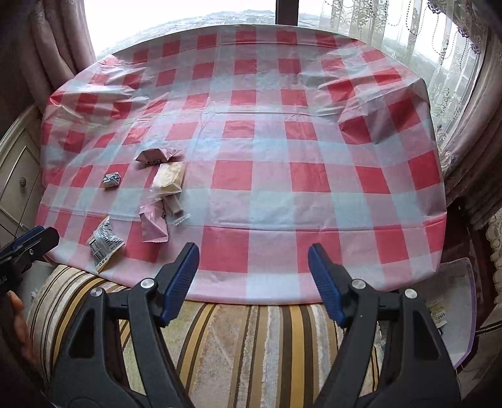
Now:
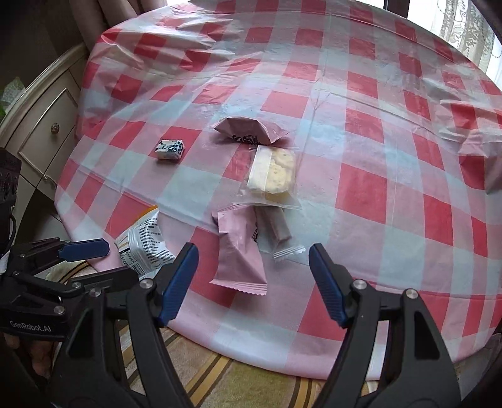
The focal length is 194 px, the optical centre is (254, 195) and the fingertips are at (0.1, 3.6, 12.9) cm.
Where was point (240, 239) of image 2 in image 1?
[151, 215]
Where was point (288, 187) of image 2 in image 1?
[174, 181]
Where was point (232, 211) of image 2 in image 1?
[147, 203]
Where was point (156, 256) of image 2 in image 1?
[111, 240]
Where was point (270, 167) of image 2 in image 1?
[165, 173]
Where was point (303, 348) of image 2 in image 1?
[205, 280]
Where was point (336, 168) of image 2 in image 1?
[212, 164]
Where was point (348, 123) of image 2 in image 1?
[225, 132]
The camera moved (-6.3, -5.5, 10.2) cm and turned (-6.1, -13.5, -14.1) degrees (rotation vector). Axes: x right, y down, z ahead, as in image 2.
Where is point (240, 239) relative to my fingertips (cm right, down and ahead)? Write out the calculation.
Match in image 1: (151, 215)
Lens distortion: significant, but it mostly cancels in the depth
Corrected for the turn = (151, 215) rotated by (6.1, 13.5, 14.1) degrees = (204, 175)
Disparity in y = 175 - 239 = -64 px
Pixels from centre = 175 - 195 = -20 px
Depth = (focal length * move down - pixels from centre * move ahead) / disparity = (194 * (-5.5) - (-20) * 10.2) / (-64) = (-1067 - (-204)) / (-64) = -863 / (-64) = 13.5 cm
Right of the camera = (x - centre x) * depth / focal length = (240 - 254) * 13.5 / 194 = -1.0 cm
Down from the camera = (y - centre y) * depth / focal length = (239 - 195) * 13.5 / 194 = 3.1 cm
Offset = (right, down, depth) - fingertips = (-1.0, 3.1, 13.5) - (0.1, 3.6, 12.9) = (-1.1, -0.5, 0.6) cm
Is that point where the fingertips would close? maybe
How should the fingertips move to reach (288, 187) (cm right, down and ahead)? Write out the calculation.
Match in image 1: (174, 181)
Lens distortion: too large to triangulate
Estimated depth: about 14.6 cm
Right of the camera = (x - centre x) * depth / focal length = (288 - 254) * 14.6 / 194 = 2.6 cm
Down from the camera = (y - centre y) * depth / focal length = (187 - 195) * 14.6 / 194 = -0.6 cm
Offset = (right, down, depth) - fingertips = (2.6, -0.6, 14.6) - (0.1, 3.6, 12.9) = (2.5, -4.2, 1.7) cm
Is that point where the fingertips would close? no
